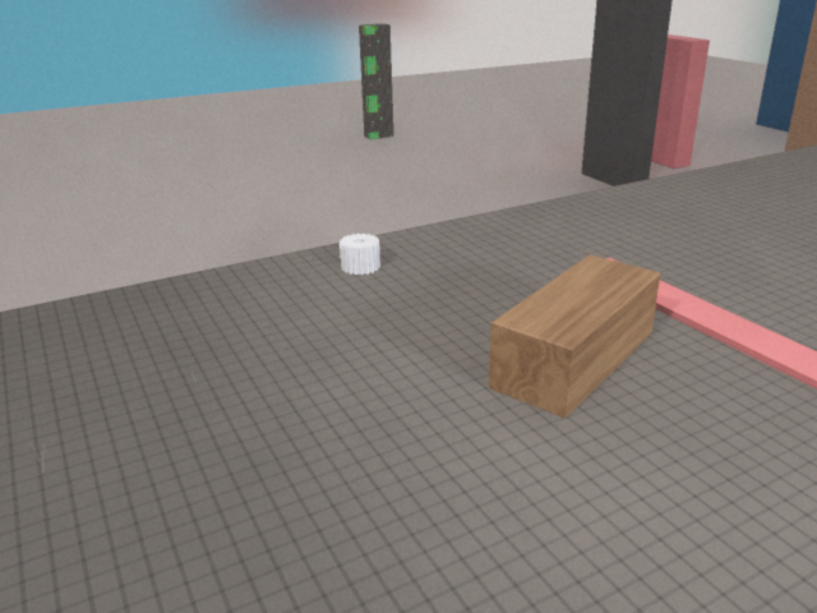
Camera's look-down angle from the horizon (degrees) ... 27°
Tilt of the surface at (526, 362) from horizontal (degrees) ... 90°
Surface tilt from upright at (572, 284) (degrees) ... 90°
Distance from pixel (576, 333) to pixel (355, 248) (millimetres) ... 227 millimeters
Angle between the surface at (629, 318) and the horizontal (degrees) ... 90°
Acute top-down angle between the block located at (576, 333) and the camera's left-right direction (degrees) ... 51°
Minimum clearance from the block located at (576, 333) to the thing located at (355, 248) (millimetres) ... 165 millimeters
